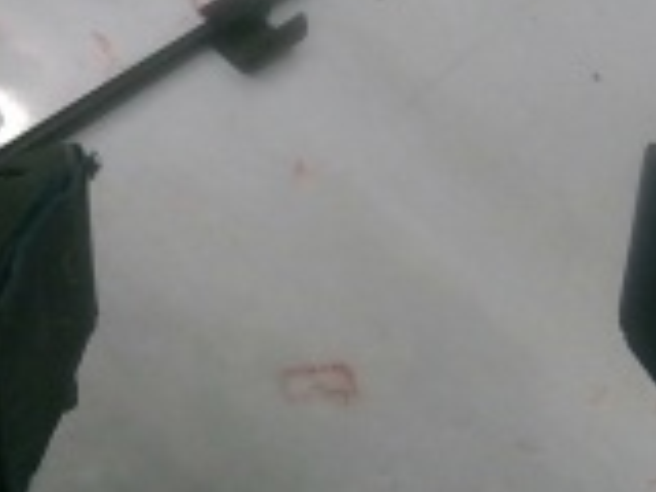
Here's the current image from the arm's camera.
The small black clip at 256,26 is how far from the camera?
The distance between the lens and the small black clip at 256,26 is 19.4 centimeters.
how far away is point 289,387 from the small black clip at 256,26
Measured point to point, the small black clip at 256,26 and point 289,387 are 8.2 centimeters apart.
How far off is point 444,338 from whoever took this picture?
Along the camera's viewing axis, point 444,338 is 17.4 centimeters out.
